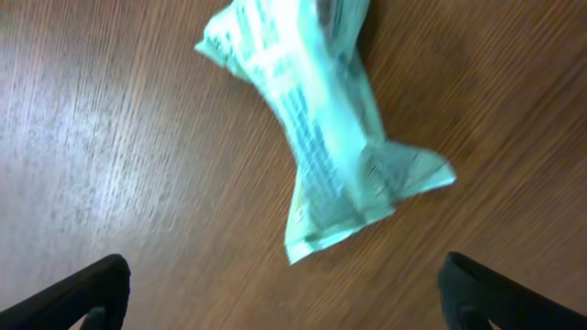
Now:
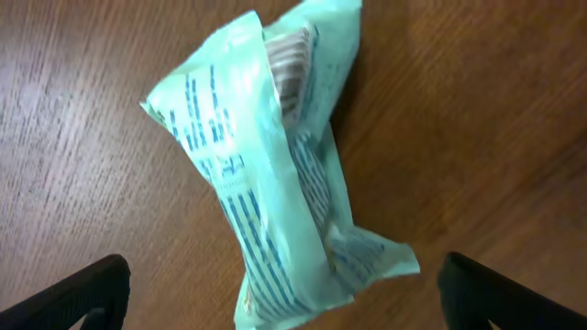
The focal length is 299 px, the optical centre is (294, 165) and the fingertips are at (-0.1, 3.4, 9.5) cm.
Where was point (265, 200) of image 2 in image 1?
[310, 91]
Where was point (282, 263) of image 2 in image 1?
[328, 150]
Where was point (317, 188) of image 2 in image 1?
[353, 94]
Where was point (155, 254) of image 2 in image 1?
[208, 201]
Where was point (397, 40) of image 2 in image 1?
out of view
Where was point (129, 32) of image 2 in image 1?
out of view
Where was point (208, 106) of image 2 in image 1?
[257, 22]
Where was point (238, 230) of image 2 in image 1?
[289, 125]
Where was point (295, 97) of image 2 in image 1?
[328, 11]
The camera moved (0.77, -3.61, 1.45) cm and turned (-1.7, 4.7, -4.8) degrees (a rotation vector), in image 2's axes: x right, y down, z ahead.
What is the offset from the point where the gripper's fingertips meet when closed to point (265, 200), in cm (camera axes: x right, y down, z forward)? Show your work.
In image 1: (310, 91)
Lens distortion: small
With the camera's turn undone = (310, 91) rotated by (1.7, -4.7, 4.8) degrees = (292, 82)
Disparity in y = 82 − 200 = -118 px
Pixels from centre = 82 − 165 = -83 px
Depth = (focal length × move down − pixels from centre × move ahead) ÷ disparity = (299 × (-3.61) − (-83) × 1.45) ÷ (-118) = (-1079.39 − (-120.35)) ÷ (-118) = -959.04 ÷ (-118) = 8.1 cm
Right of the camera = (x − centre x) × depth ÷ focal length = (265 − 294) × 8.1 ÷ 299 = -0.8 cm
Down from the camera = (y − centre y) × depth ÷ focal length = (200 − 165) × 8.1 ÷ 299 = 0.9 cm
From the fingertips = (right, down, depth) − fingertips = (-0.8, 0.9, 8.1) − (-0.1, 3.4, 9.5) = (-0.7, -2.5, -1.4) cm
Between the fingers? no
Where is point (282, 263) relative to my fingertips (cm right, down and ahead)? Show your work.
In image 1: (328, 150)
Lens distortion: small
With the camera's turn undone = (328, 150) rotated by (1.7, -4.7, 4.8) degrees = (305, 143)
Disparity in y = 143 − 263 = -120 px
Pixels from centre = 143 − 165 = -22 px
Depth = (focal length × move down − pixels from centre × move ahead) ÷ disparity = (299 × (-3.61) − (-22) × 1.45) ÷ (-120) = (-1079.39 − (-31.9)) ÷ (-120) = -1047.49 ÷ (-120) = 8.7 cm
Right of the camera = (x − centre x) × depth ÷ focal length = (282 − 294) × 8.7 ÷ 299 = -0.3 cm
Down from the camera = (y − centre y) × depth ÷ focal length = (263 − 165) × 8.7 ÷ 299 = 2.9 cm
From the fingertips = (right, down, depth) − fingertips = (-0.3, 2.9, 8.7) − (-0.1, 3.4, 9.5) = (-0.2, -0.5, -0.8) cm
Between the fingers? yes
